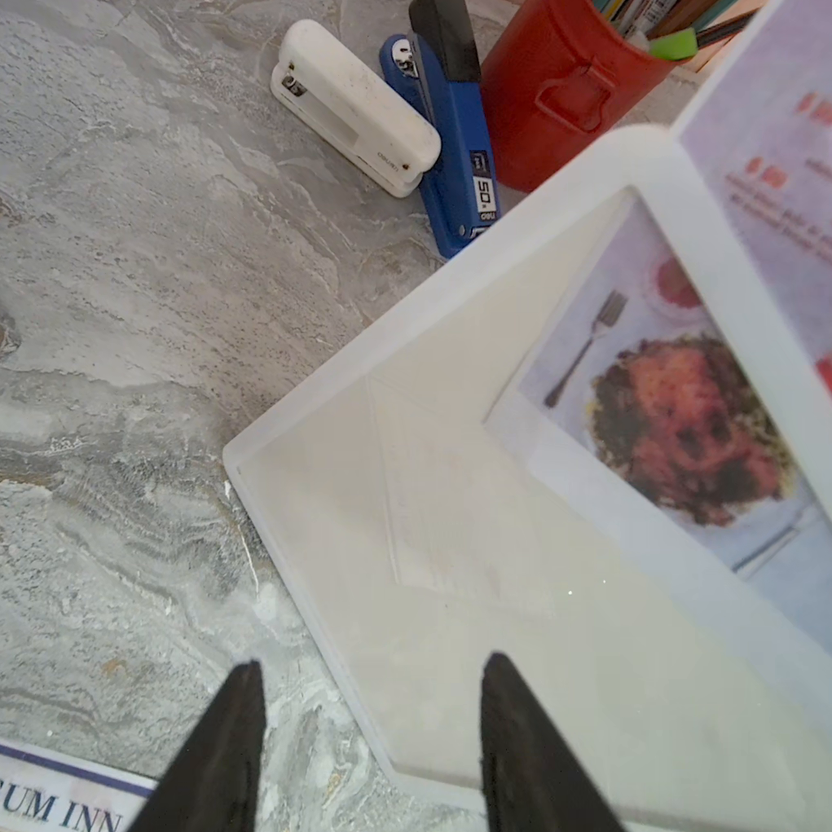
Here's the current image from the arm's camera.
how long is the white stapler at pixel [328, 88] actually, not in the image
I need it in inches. 3.9 inches
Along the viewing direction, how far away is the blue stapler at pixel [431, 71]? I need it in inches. 12.8 inches
